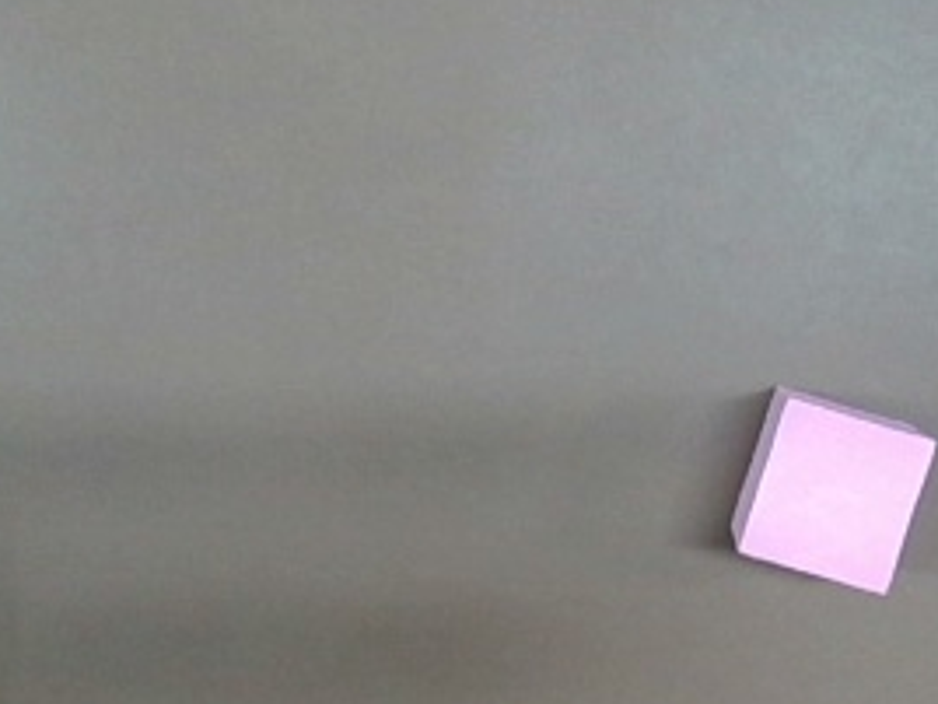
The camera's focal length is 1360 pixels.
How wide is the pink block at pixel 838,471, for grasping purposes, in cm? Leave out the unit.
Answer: 6.2
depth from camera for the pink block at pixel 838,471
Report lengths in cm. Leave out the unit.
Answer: 50.8
